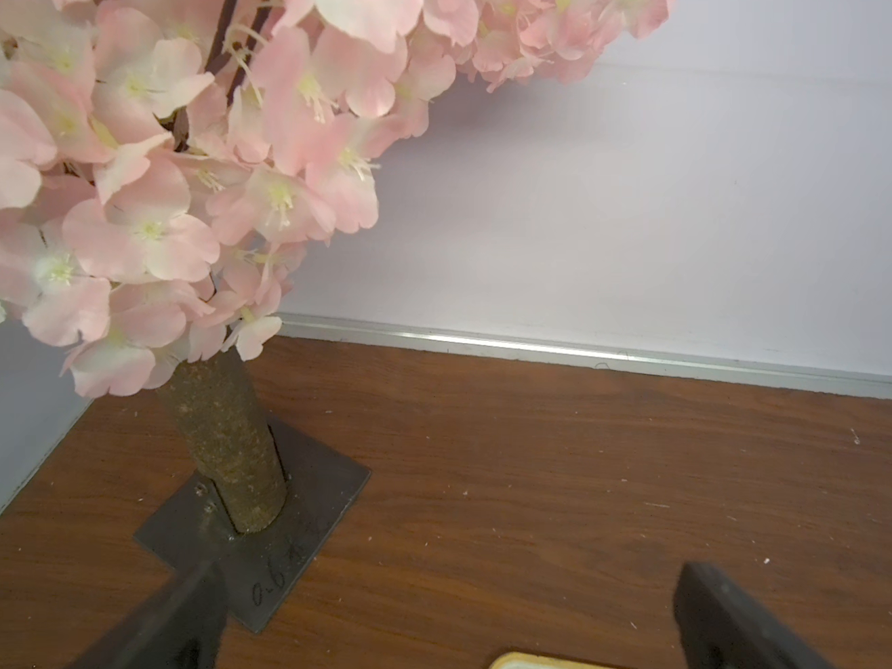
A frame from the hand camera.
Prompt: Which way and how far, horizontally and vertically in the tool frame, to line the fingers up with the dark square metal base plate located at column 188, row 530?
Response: 0.211 m to the left, 0.235 m down.

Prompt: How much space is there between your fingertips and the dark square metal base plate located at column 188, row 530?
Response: Roughly 0.368 m.

